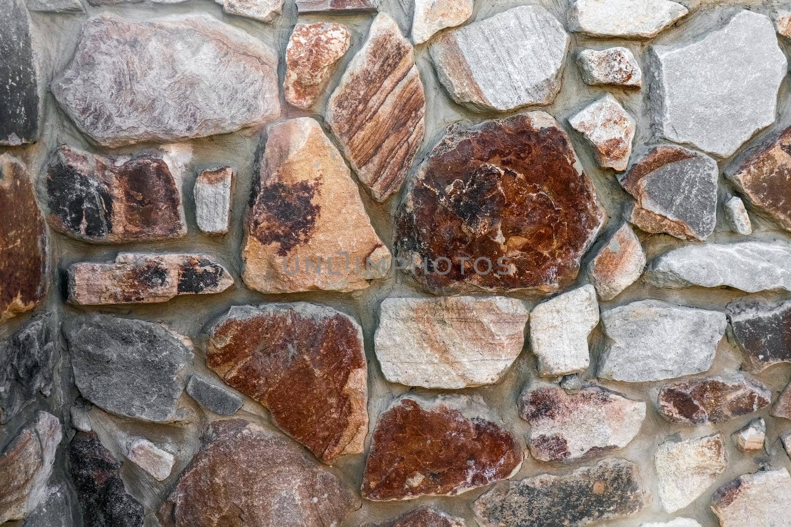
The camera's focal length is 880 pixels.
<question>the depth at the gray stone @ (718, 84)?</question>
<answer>4.6 feet</answer>
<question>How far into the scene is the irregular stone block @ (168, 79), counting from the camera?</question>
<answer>4.4 feet</answer>
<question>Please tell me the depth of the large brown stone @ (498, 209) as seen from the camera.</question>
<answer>4.6 feet</answer>
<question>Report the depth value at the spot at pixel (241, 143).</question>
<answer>4.5 feet</answer>
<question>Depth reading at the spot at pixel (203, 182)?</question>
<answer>4.5 feet</answer>
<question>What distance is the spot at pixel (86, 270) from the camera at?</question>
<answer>4.5 feet</answer>
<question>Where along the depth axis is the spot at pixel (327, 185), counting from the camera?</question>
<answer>4.5 feet</answer>
